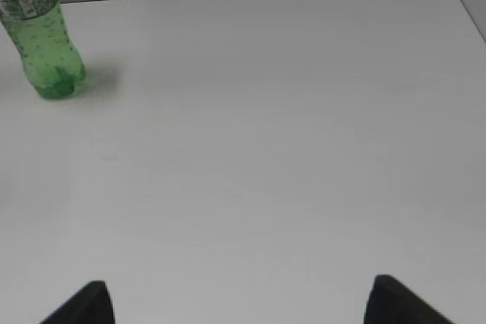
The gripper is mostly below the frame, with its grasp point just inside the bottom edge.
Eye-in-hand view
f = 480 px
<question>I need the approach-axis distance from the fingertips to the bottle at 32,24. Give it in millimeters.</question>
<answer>about 388 millimeters</answer>
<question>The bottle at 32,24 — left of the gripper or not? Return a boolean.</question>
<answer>true</answer>
